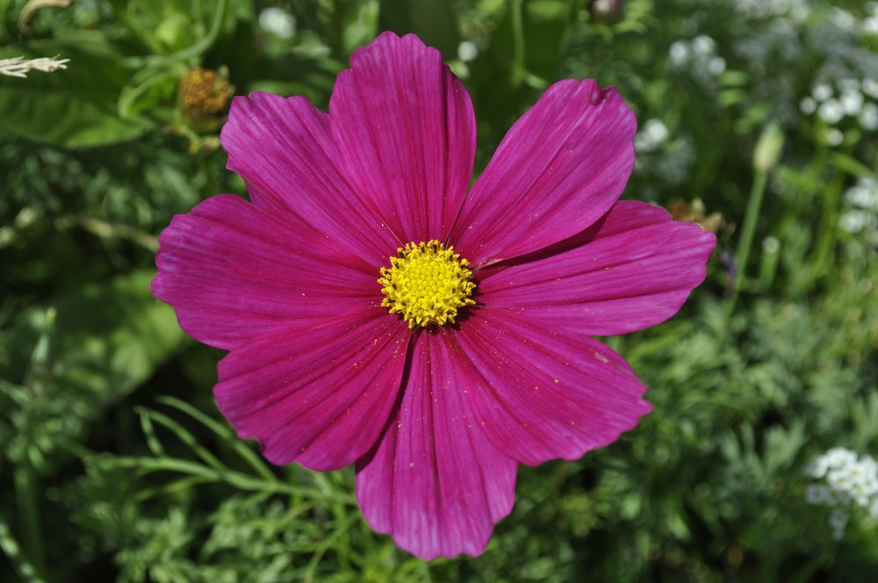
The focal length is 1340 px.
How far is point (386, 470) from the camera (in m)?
0.168
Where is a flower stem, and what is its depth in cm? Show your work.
Location: (748, 233)
Edge pixels: (730, 311), (760, 172)
Span in pixels = sqrt((760 - 730)^2 + (311 - 172)^2) = 142 px
Actual span ≈ 2.5 cm
Depth = focal length * actual span / span in pixels = 1340 * 2.5 / 142 = 23.6 cm
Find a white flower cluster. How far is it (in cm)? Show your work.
Location: (698, 57)
Edge pixels: (671, 45), (724, 69)
Span in pixels = sqrt((724 - 671)^2 + (69 - 45)^2) = 58 px
Actual span ≈ 1.4 cm
Depth = focal length * actual span / span in pixels = 1340 * 1.4 / 58 = 32.3 cm
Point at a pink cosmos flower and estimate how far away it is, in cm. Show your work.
Location: (425, 287)
Edge pixels: (157, 261), (680, 305)
Span in pixels = sqrt((680 - 157)^2 + (305 - 261)^2) = 525 px
Actual span ≈ 6.9 cm
Depth = focal length * actual span / span in pixels = 1340 * 6.9 / 525 = 17.6 cm
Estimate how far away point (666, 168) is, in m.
0.294
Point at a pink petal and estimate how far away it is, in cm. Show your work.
Location: (609, 275)
Edge pixels: (486, 305), (715, 245)
Span in pixels = sqrt((715 - 486)^2 + (305 - 245)^2) = 237 px
Actual span ≈ 3.1 cm
Depth = focal length * actual span / span in pixels = 1340 * 3.1 / 237 = 17.5 cm
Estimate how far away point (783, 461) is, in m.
0.256
